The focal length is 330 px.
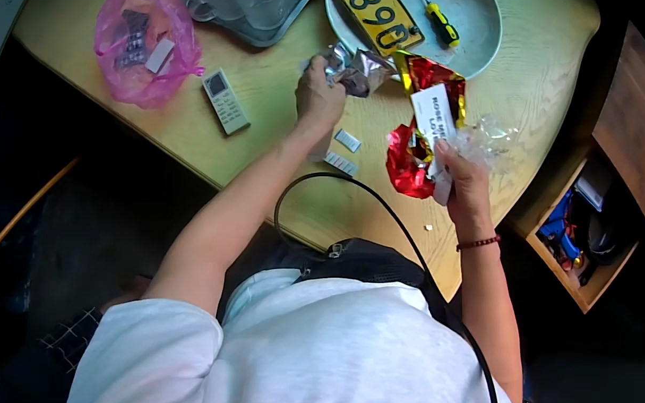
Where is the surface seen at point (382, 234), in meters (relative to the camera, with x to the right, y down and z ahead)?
(0.101, 0.055, 0.544)

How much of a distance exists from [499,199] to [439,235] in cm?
13.1

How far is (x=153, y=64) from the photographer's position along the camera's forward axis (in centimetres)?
55.1

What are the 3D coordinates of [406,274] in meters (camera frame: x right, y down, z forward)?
(0.103, 0.086, 0.380)

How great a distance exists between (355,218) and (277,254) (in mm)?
149

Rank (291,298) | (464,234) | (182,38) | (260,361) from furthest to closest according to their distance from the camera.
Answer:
(182,38) → (464,234) → (291,298) → (260,361)

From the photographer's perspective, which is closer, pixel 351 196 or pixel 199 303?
pixel 199 303

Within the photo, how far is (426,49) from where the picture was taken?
0.50 m

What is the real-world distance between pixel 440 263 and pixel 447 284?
0.128 ft

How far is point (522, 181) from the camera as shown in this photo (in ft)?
1.70

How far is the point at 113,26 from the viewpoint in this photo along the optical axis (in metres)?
0.50

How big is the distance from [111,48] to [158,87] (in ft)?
0.49

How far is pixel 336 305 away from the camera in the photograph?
24.2 centimetres

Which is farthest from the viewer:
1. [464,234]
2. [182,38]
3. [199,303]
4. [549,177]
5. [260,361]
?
[549,177]

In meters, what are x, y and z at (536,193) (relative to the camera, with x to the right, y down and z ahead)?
(0.406, -0.025, 0.521)

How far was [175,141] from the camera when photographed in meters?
0.56

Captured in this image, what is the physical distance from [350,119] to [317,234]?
0.670ft

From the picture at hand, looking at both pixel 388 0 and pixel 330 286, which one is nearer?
pixel 330 286

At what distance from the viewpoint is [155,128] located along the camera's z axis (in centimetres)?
57.1

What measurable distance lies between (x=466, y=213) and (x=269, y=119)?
13.98 inches

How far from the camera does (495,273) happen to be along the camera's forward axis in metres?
0.35

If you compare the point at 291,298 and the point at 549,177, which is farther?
the point at 549,177

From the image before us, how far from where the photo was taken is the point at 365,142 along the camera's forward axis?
53.9cm
